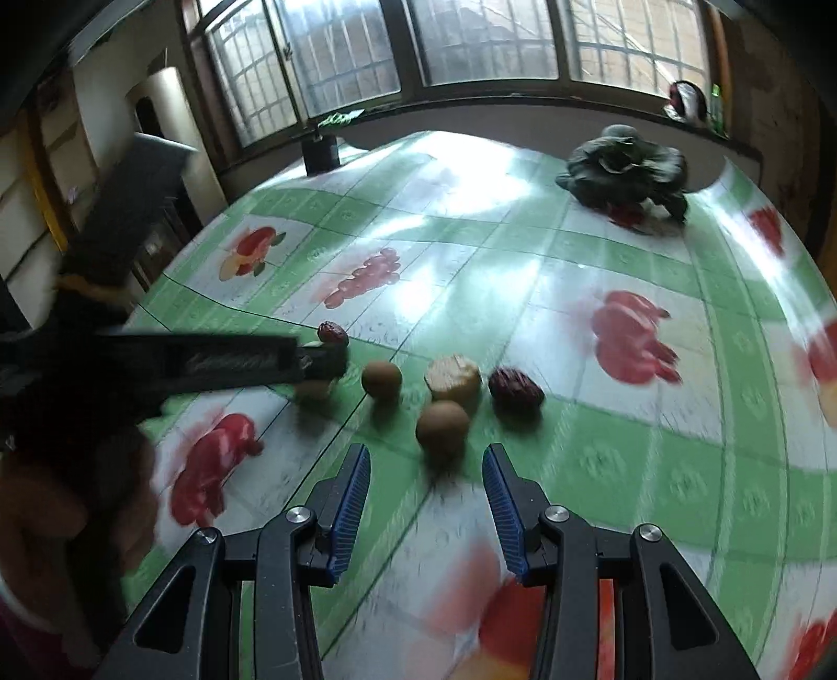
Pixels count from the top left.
**In the camera view, does sliding the wrinkled dark red date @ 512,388 toward the round brown fruit @ 382,376 mean moving it left or right?
A. right B. left**
B. left

**If someone behind the camera can't find the round brown fruit @ 382,376, should I say check to the left or right of the wrinkled dark red date?
A. left B. right**
A. left

